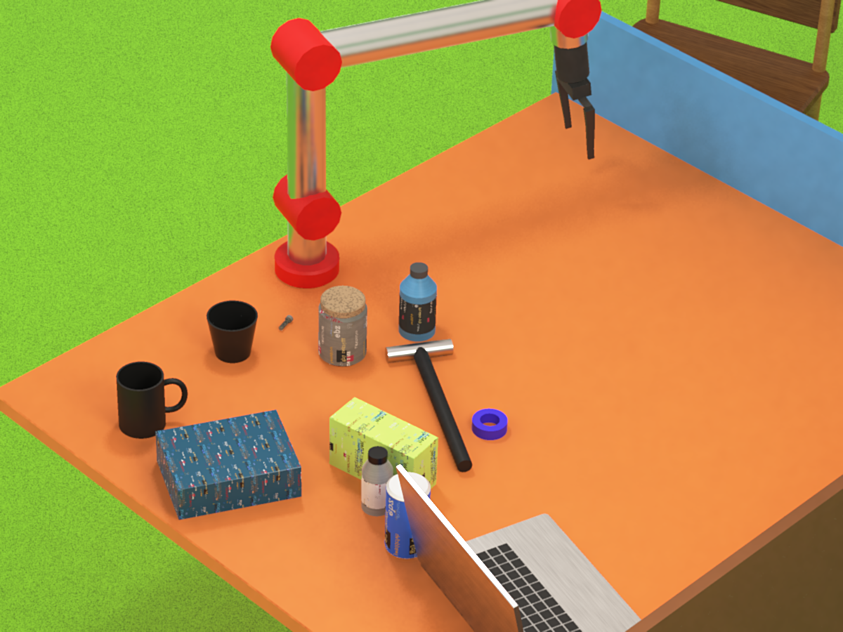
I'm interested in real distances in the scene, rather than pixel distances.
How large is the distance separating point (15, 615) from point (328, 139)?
5.474 feet

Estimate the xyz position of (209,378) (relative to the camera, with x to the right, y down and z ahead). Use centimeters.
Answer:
(-34.5, 10.3, 422.7)

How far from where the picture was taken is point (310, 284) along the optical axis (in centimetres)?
442.1

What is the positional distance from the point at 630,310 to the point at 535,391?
0.923ft

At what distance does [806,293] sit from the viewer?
4.46m

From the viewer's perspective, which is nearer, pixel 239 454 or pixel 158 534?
pixel 239 454

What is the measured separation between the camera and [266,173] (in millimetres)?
5833

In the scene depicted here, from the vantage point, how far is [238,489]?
395.0 centimetres

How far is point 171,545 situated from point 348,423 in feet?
3.12

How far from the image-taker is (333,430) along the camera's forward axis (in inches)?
158.13

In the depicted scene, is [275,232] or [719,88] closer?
[719,88]

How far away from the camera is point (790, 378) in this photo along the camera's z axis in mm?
4270

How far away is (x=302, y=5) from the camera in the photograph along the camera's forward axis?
21.089ft

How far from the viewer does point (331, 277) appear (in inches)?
174.61

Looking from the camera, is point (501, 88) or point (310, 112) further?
point (501, 88)

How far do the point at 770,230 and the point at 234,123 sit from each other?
1.77 m

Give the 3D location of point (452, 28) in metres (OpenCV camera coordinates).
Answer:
(0.051, -0.476, 4.291)
